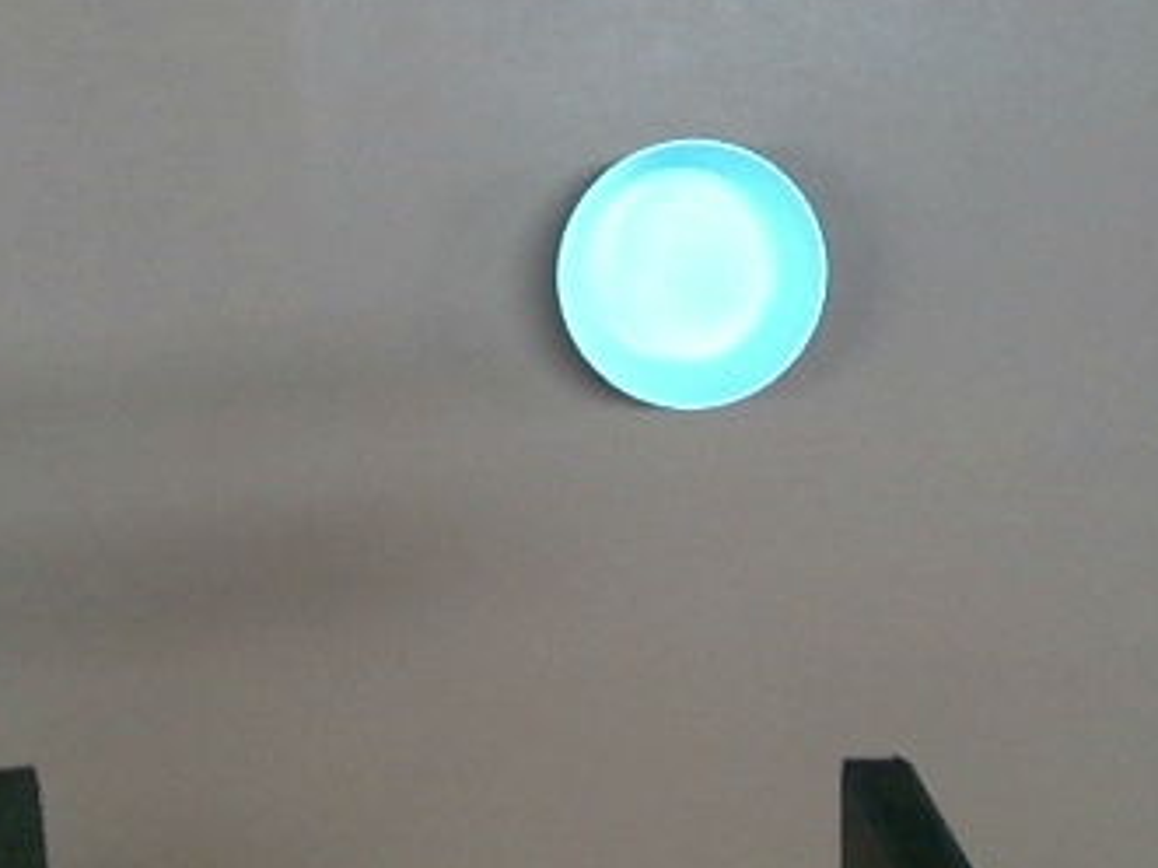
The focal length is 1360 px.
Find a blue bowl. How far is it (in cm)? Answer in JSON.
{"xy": [690, 260], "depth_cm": 63.9}
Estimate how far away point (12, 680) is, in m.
0.658
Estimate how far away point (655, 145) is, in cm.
63.2
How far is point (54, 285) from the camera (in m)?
0.635
